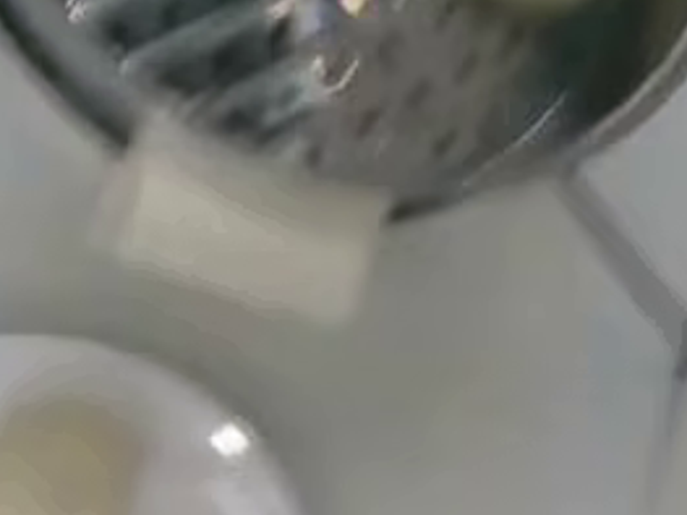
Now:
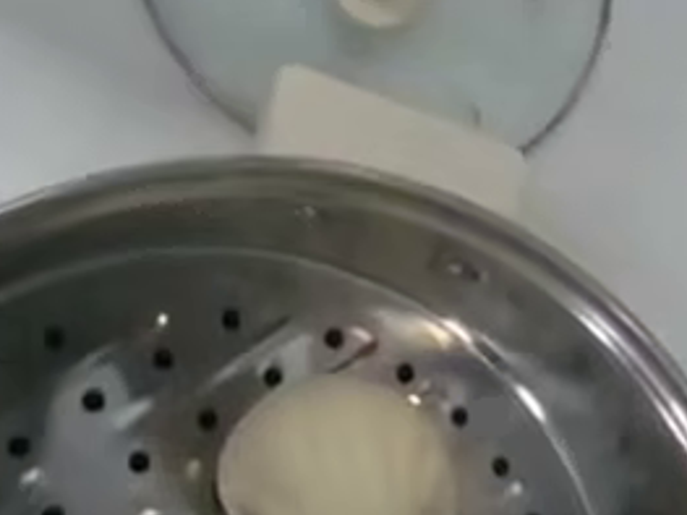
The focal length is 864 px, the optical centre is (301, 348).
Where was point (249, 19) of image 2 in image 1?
out of view
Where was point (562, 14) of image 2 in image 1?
out of view
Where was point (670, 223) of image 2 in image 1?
out of view
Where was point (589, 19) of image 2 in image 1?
out of view
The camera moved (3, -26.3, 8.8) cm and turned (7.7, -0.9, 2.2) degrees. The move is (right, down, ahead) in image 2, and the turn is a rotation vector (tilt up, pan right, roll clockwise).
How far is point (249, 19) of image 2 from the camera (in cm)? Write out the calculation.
Same point in image 1: out of view, so can't triangulate
Depth by eye ≈ 44.3 cm
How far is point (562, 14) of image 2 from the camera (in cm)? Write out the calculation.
Same point in image 1: out of view, so can't triangulate
Depth by eye ≈ 50.1 cm
